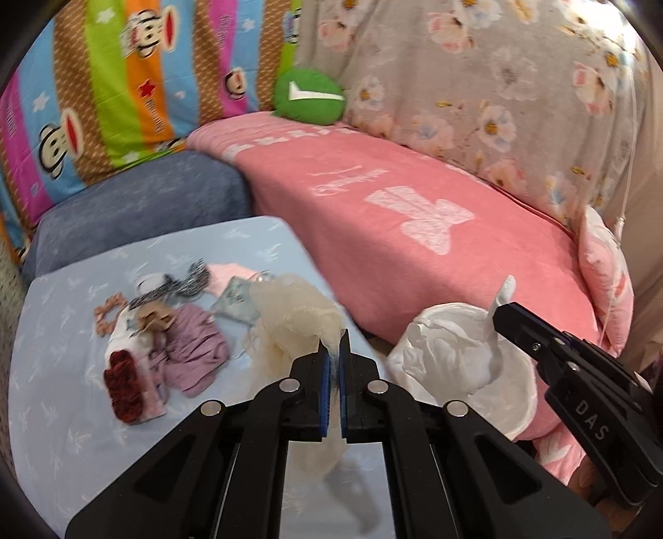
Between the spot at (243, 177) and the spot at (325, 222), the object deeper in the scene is the spot at (243, 177).
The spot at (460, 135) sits 80.8 centimeters from the camera.
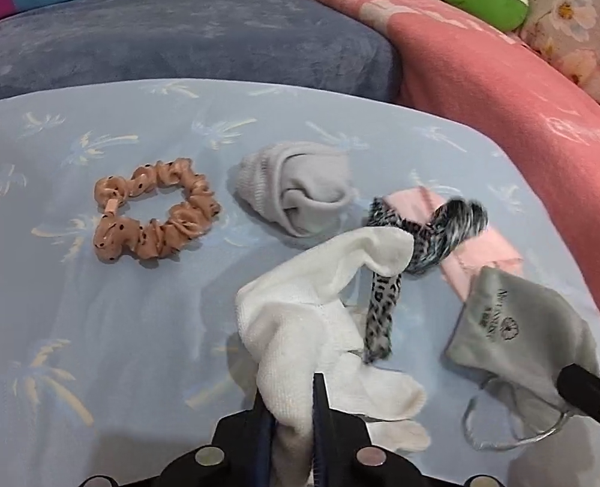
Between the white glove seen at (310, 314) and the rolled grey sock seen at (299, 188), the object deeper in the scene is the rolled grey sock.
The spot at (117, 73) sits 36.8 centimeters from the camera.
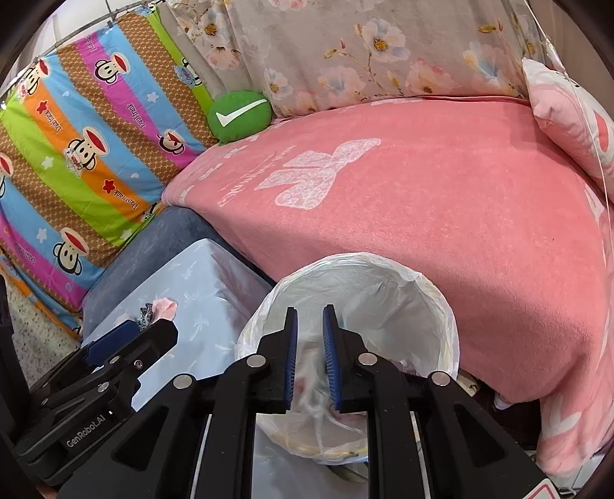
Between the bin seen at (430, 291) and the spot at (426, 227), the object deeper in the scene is the spot at (426, 227).
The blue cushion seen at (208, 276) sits 44.1 centimeters from the camera.
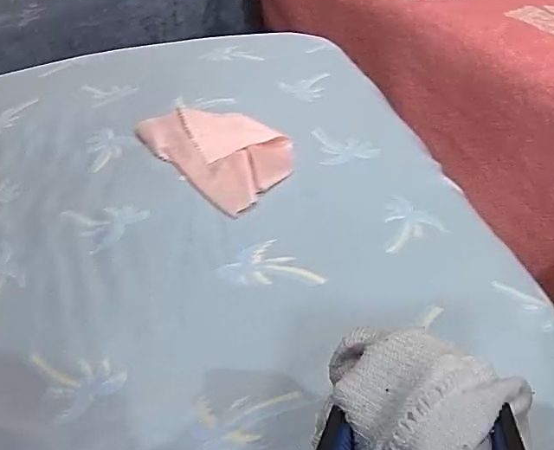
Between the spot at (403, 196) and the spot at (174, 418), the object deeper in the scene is the spot at (403, 196).
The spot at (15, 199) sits 32.8 centimeters from the camera.
